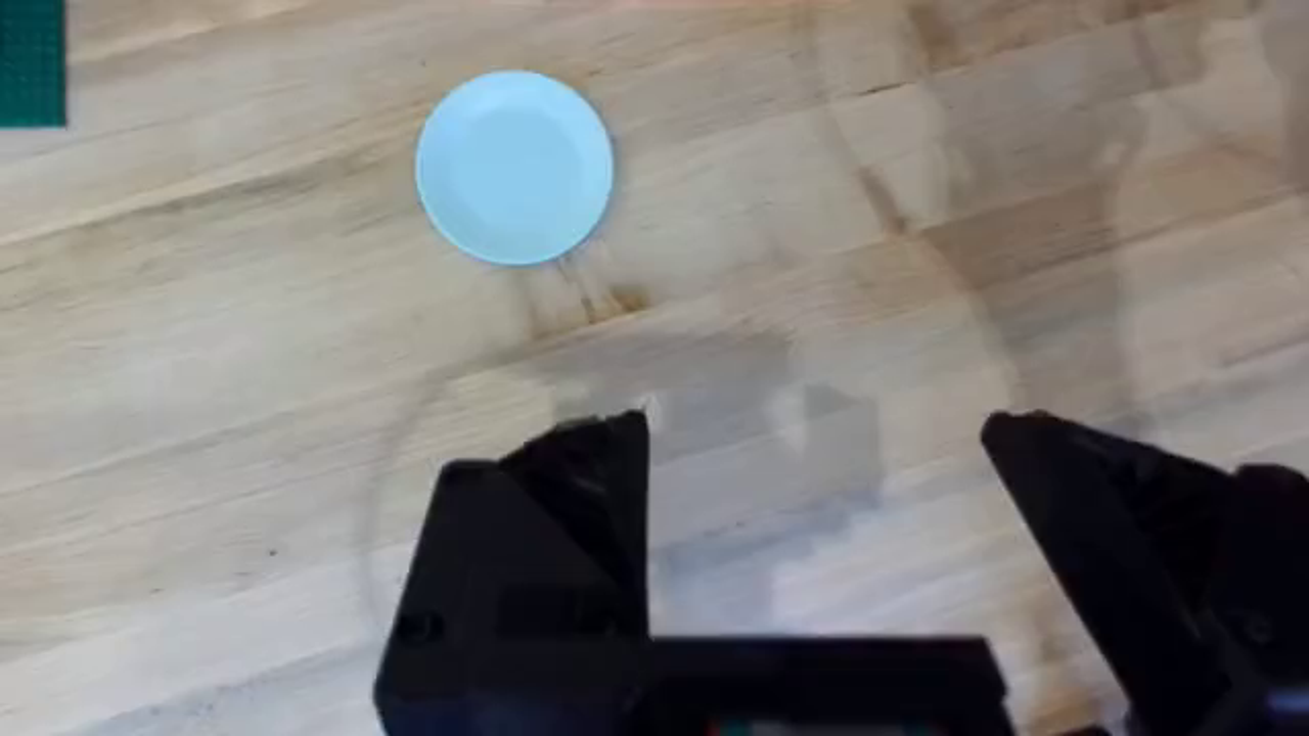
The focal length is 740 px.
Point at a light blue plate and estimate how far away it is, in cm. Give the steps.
Location: (516, 152)
Endpoints: (416, 168), (612, 168)
Size in pixels = 612 - 416 = 196 px
Actual size ~ 11.4 cm
Depth = focal length * actual size / size in pixels = 740 * 11.4 / 196 = 43.0 cm
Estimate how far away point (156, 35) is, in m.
0.44
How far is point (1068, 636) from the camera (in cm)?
45.2
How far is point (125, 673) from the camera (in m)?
0.42
